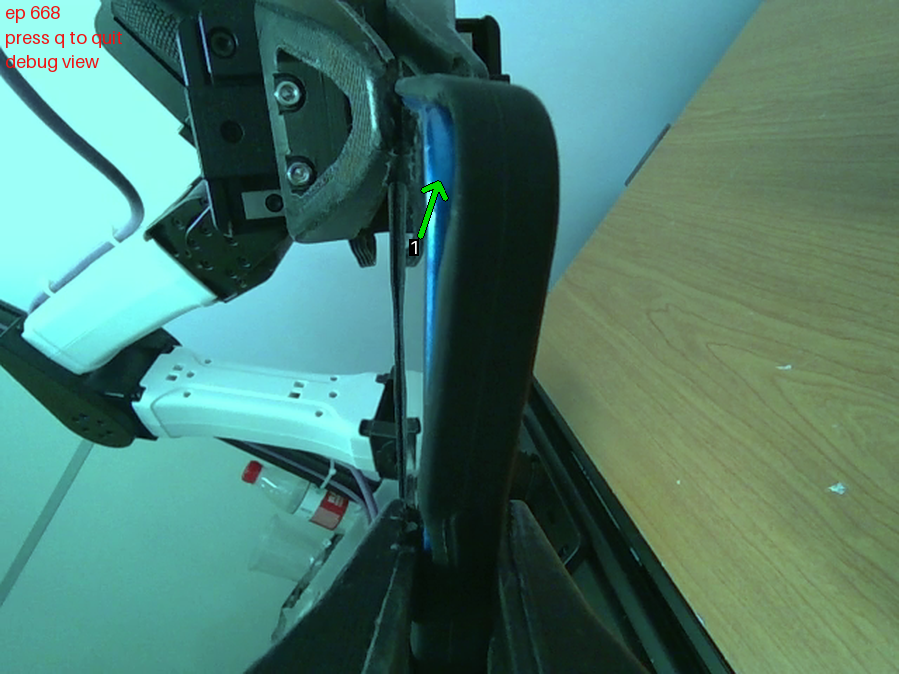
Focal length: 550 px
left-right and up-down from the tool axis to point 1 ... Left: 0.003 m and up: 0.061 m.
